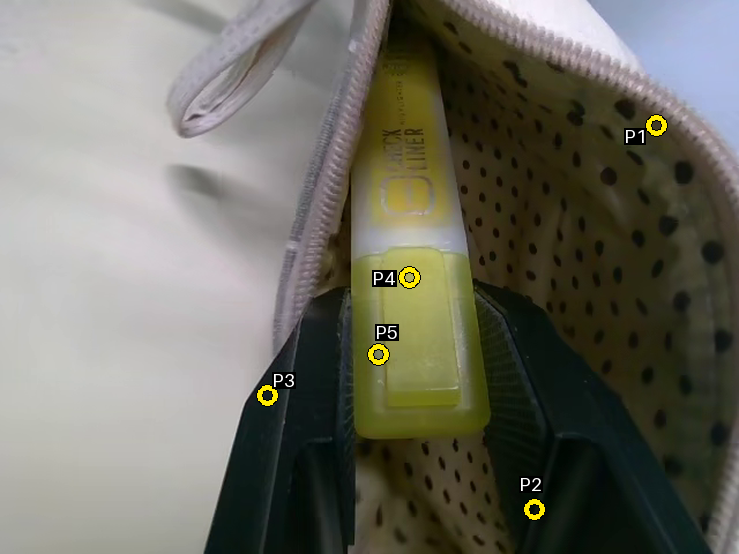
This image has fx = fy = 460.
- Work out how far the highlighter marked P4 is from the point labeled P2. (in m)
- Somewhere around 0.045 m.
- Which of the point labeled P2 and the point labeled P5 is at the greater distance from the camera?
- The point labeled P5 is further away.
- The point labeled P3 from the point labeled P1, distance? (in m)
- 0.075 m or so.
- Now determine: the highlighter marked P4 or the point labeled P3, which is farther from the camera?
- The highlighter marked P4, I'd say.
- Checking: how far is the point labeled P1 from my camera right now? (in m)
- The depth is 0.073 m.
